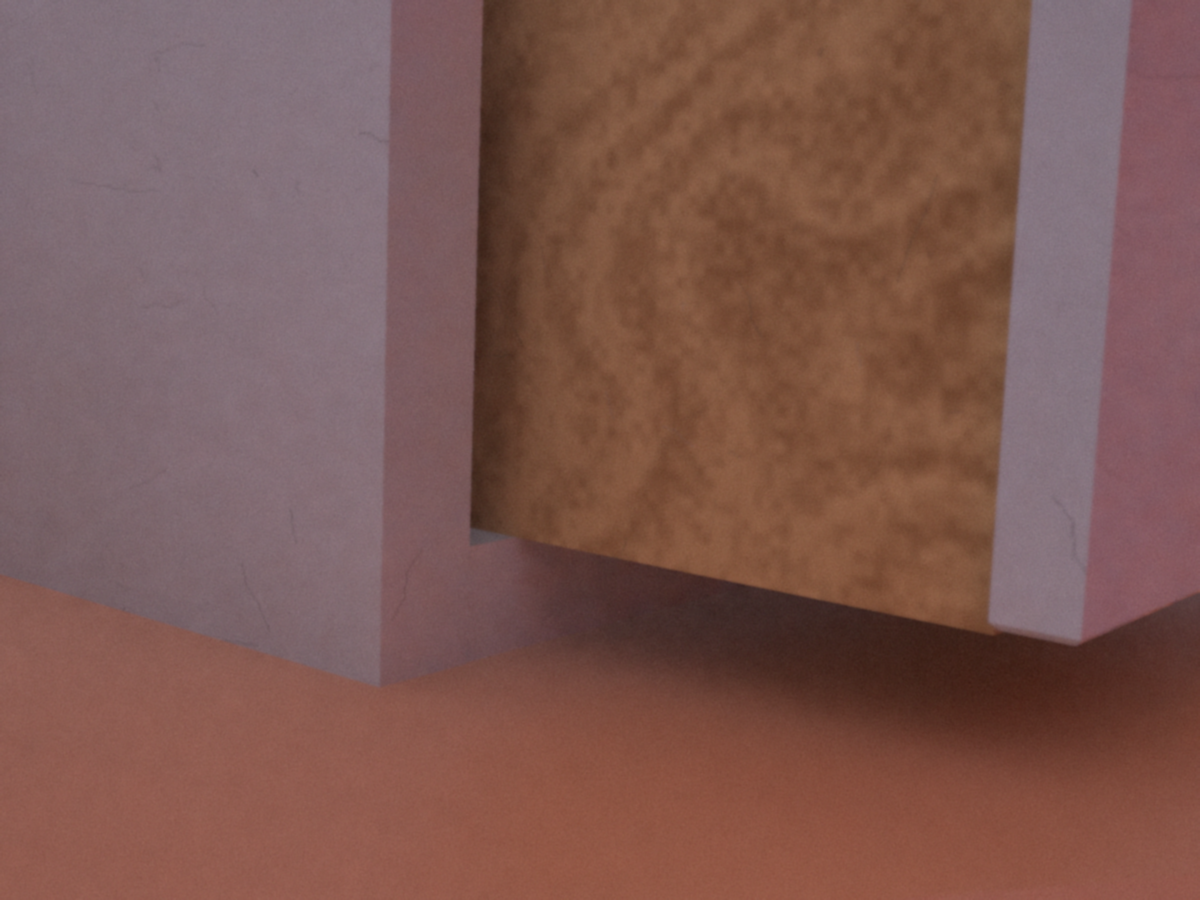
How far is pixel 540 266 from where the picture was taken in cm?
25.2

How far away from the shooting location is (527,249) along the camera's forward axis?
0.833ft

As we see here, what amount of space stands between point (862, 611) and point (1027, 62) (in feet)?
0.395

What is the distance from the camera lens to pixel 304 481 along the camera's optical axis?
0.811 ft

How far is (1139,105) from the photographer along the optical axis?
196 mm

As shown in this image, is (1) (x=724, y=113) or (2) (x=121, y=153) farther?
(2) (x=121, y=153)

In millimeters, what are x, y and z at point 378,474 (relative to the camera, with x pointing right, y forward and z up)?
(-31, 237, -3)

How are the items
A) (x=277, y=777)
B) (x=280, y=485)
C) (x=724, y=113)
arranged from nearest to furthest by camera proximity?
(x=277, y=777) → (x=724, y=113) → (x=280, y=485)

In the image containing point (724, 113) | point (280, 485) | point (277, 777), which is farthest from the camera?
point (280, 485)

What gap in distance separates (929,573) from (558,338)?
0.068m

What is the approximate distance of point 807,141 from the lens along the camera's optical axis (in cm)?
22.1

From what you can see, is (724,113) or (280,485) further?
(280,485)

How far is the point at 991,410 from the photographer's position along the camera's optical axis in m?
0.208

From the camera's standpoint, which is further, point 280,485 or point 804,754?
point 280,485

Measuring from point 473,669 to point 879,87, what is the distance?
102mm

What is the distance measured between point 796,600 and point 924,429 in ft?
0.306

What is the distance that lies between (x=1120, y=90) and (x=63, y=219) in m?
0.171

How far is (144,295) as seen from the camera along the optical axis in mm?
267

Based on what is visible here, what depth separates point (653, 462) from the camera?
0.795 feet

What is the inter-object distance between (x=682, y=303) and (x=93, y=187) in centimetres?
10.2

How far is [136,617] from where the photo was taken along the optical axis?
27.5cm

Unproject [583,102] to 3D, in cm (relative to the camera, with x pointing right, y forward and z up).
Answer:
(-0.2, 24.4, 5.0)

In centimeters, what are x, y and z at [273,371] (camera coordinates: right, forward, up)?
(-4.8, 24.9, 1.2)
